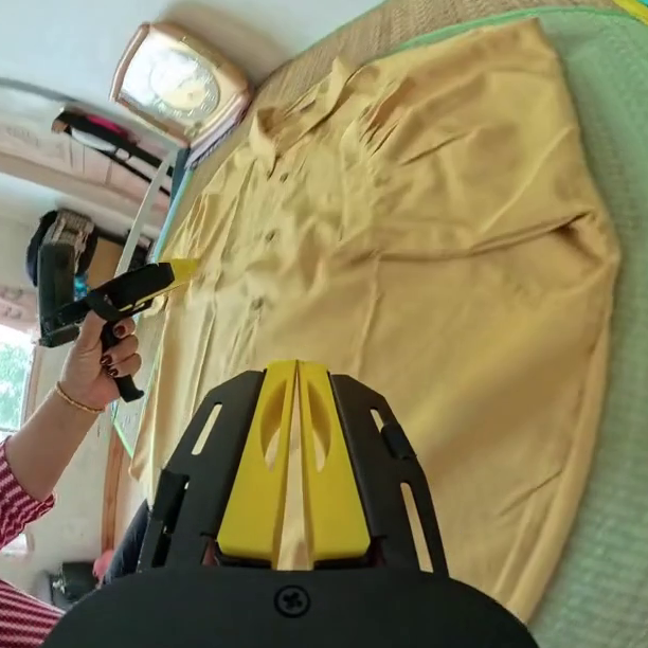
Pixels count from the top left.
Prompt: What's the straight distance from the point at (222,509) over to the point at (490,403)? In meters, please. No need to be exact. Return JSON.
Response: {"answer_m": 0.15}

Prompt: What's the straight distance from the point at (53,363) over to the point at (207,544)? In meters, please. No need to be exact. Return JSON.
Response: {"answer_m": 2.98}

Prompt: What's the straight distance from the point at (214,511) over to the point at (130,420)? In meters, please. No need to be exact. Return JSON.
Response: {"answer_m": 0.67}

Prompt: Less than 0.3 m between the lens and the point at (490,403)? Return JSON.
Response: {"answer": true}

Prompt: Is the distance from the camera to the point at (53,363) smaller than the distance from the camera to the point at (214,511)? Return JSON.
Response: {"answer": false}

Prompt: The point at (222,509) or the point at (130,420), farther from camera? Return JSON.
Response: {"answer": "point at (130,420)"}

